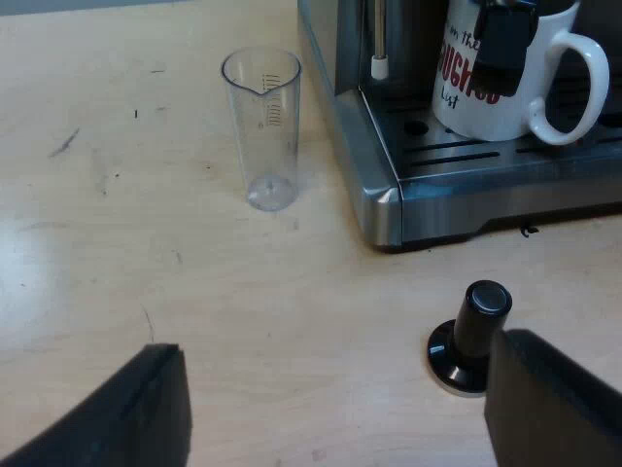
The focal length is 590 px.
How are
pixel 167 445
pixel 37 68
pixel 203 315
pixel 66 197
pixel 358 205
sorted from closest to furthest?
pixel 167 445 < pixel 203 315 < pixel 358 205 < pixel 66 197 < pixel 37 68

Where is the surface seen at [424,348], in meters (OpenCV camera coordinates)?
(0.067, 0.064, 0.375)

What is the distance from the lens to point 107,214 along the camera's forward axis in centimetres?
44.6

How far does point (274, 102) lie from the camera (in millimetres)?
372

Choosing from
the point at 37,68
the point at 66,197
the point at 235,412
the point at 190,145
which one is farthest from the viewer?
the point at 37,68

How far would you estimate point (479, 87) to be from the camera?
25.2 cm

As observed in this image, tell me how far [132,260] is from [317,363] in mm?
154

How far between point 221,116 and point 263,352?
0.246 meters

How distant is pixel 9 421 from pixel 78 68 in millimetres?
362

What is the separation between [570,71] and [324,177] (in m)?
0.219

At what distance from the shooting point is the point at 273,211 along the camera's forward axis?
1.481 ft

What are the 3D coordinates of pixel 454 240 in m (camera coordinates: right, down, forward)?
(0.100, -0.006, 0.436)

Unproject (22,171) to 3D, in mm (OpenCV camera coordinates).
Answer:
(-236, -61, 475)

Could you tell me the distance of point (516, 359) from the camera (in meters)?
0.103

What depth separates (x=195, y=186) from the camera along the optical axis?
18.42 inches

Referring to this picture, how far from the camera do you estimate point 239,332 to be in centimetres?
38.1

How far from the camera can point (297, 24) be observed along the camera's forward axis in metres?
0.592

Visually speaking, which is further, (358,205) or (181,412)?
(358,205)

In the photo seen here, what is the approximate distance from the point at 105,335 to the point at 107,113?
0.235 metres

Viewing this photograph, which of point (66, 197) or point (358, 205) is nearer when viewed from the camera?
point (358, 205)

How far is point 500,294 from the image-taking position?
1.048ft

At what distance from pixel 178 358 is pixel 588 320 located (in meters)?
0.348

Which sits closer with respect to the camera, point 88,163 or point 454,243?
point 454,243
